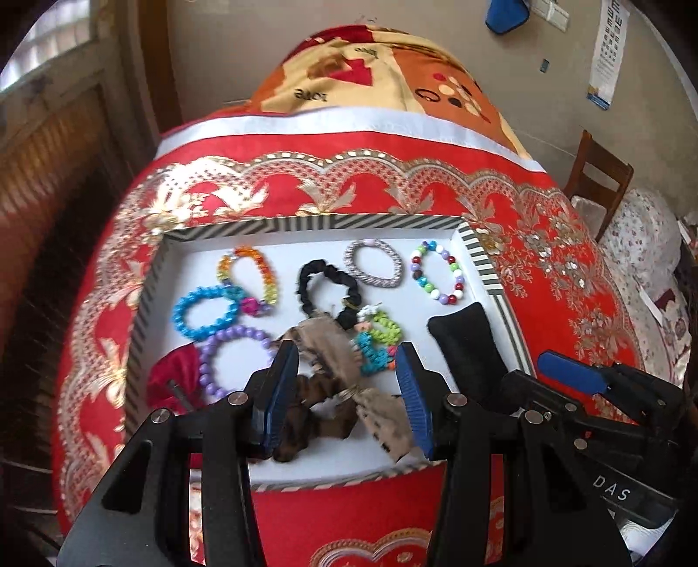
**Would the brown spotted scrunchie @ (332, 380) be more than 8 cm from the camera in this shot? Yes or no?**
yes

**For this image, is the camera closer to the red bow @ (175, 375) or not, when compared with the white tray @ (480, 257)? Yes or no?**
yes

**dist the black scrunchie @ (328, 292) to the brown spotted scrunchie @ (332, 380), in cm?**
~10 cm

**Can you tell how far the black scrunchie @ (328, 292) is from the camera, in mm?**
~249 mm

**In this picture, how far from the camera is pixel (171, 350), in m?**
~0.20 m

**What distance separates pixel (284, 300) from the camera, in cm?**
~24 cm

